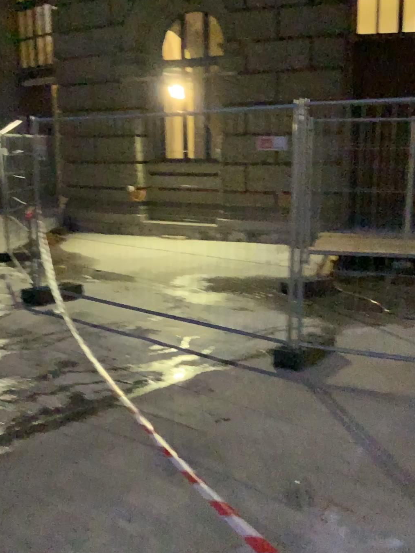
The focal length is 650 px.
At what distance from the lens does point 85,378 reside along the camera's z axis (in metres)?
4.67

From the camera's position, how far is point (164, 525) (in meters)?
2.78

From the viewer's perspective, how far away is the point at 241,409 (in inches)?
162

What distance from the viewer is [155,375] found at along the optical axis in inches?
188

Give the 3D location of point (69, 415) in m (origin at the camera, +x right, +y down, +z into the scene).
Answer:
(-0.84, 0.84, 4.00)

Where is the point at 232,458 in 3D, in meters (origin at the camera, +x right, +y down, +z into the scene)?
(0.13, 0.96, 3.42)

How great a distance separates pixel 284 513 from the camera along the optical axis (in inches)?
112

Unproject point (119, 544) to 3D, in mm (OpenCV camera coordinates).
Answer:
(-356, 1078, 2638)

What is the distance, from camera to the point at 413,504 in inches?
115

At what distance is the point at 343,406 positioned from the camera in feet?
13.5

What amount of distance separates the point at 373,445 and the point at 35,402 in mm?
2112

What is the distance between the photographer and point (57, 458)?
3.43 metres

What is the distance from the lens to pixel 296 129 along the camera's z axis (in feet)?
15.3
